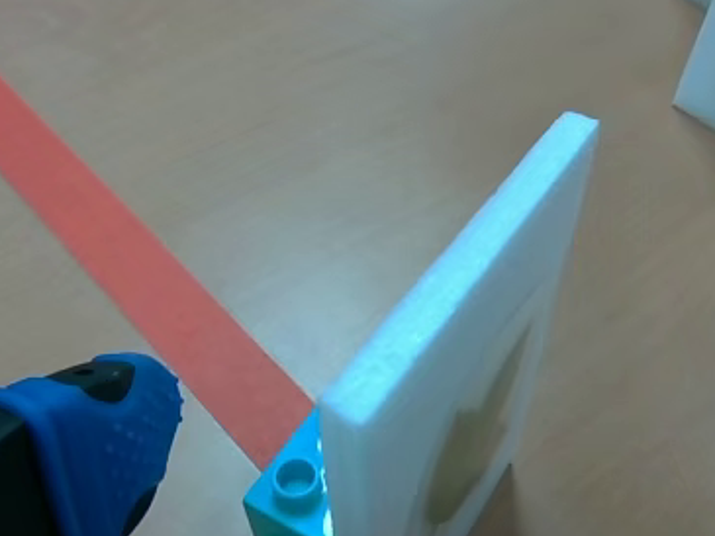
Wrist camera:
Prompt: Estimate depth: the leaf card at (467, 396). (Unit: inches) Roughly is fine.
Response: Approximately 4 inches

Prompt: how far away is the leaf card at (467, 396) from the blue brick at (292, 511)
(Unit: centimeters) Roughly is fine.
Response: Approximately 5 centimeters

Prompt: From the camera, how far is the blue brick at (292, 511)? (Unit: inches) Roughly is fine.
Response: Approximately 5 inches

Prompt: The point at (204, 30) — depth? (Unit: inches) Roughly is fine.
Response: Approximately 11 inches

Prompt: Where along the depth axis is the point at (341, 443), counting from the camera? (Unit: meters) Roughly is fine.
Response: Approximately 0.08 meters

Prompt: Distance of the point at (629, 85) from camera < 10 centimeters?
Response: Nope

